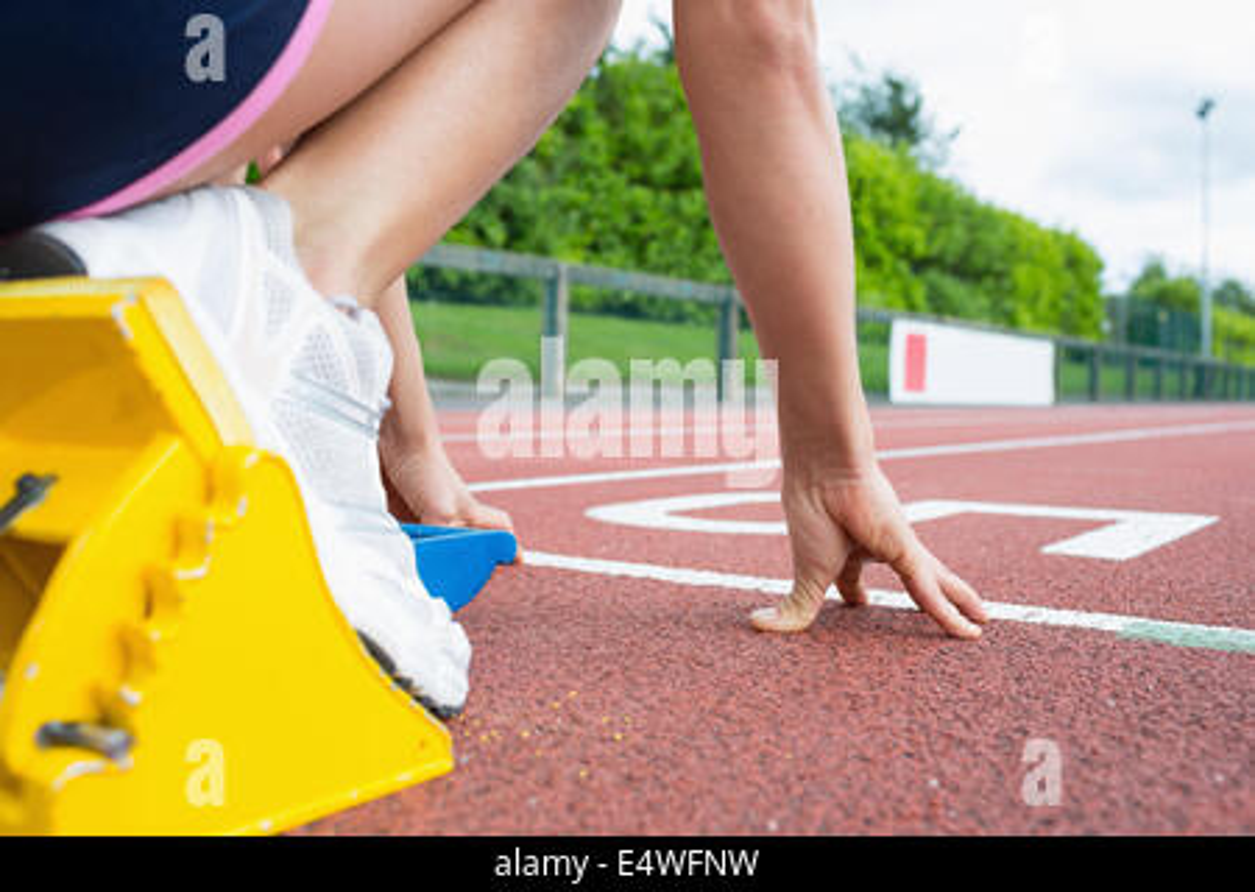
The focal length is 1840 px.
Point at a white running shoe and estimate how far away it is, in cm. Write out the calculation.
Location: (297, 400)
Edges: (174, 199), (464, 701)
Size in pixels = √((464 - 174)² + (701 - 199)²) = 580 px
Physical size ≈ 24.0 cm
Depth = focal length · physical size / size in pixels = 1840 · 24.0 / 580 = 76.1 cm
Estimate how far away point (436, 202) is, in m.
0.78
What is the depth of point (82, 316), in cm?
74.1
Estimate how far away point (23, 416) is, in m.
0.75
